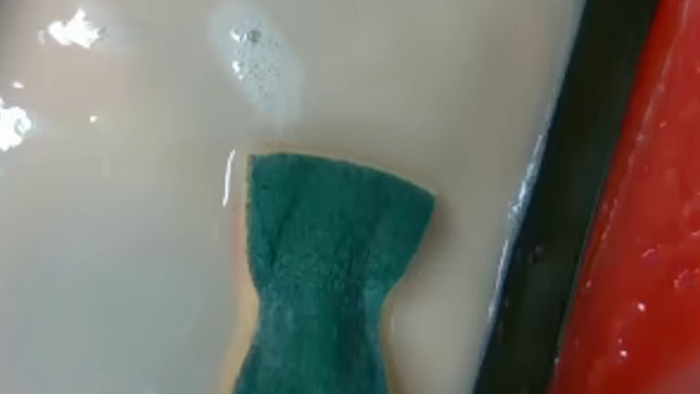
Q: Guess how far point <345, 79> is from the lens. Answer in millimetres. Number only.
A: 230
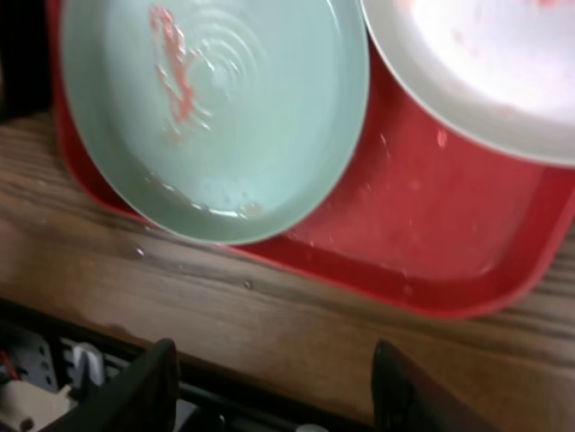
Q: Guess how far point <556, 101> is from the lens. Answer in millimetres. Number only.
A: 169
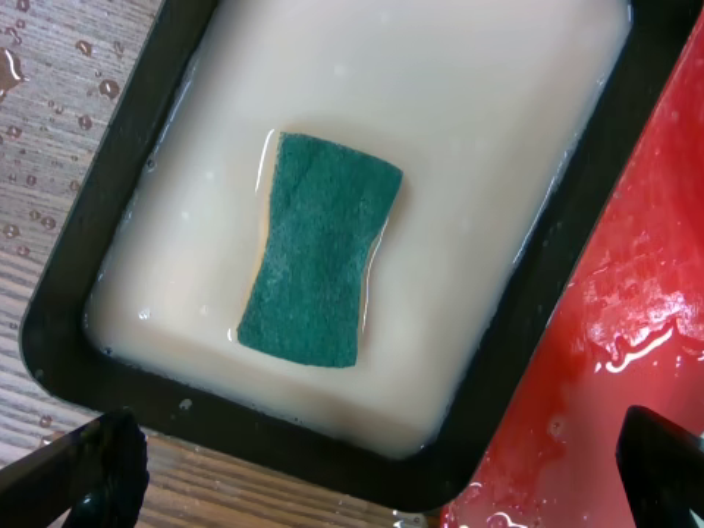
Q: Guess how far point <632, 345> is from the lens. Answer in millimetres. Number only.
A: 250
